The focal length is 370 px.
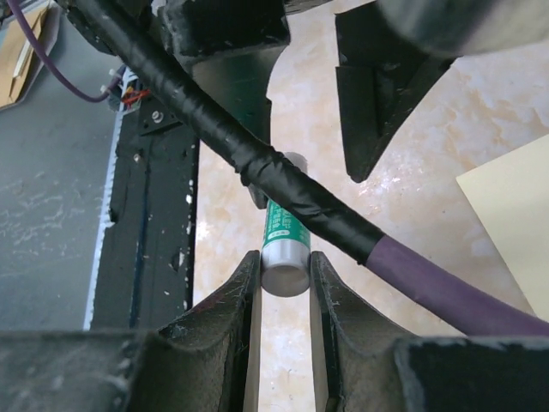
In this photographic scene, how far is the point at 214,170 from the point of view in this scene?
0.389m

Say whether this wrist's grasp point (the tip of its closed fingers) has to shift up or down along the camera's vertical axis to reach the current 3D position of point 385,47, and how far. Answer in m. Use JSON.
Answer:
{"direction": "up", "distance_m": 0.079}

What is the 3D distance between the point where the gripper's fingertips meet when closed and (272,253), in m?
0.017

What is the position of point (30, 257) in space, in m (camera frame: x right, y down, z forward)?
(-0.298, 0.064, 0.470)

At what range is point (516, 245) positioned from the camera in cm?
23.7

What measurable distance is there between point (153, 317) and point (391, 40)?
12.62 inches

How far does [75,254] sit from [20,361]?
451 mm

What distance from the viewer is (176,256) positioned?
37.2 cm

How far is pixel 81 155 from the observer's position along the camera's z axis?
1.635 ft

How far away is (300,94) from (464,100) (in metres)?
0.154

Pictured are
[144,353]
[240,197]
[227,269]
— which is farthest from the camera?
[240,197]

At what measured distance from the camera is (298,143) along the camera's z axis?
0.351 metres

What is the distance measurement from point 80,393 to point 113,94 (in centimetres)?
54.8

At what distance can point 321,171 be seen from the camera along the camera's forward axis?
12.96 inches

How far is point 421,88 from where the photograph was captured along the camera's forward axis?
133mm

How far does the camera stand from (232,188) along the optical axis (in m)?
0.369

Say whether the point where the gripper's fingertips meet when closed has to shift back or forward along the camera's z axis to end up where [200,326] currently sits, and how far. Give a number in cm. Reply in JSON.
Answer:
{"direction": "back", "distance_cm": 7.1}

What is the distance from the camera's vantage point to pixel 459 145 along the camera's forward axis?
0.916 ft

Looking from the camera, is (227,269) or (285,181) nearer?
(285,181)

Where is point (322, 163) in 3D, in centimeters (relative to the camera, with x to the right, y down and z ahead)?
(4.4, -3.8, 33.1)

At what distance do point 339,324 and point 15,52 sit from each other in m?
0.827

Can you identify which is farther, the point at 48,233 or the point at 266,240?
the point at 48,233

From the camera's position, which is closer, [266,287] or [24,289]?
[266,287]

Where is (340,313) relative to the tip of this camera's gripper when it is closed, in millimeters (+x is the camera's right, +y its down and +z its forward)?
(10, 3, -64)

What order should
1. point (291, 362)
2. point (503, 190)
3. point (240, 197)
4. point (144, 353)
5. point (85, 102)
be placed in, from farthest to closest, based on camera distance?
1. point (85, 102)
2. point (240, 197)
3. point (291, 362)
4. point (503, 190)
5. point (144, 353)

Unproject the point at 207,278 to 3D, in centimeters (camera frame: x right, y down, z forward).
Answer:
(-6.1, 6.7, 34.5)

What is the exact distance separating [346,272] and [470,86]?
0.182 meters
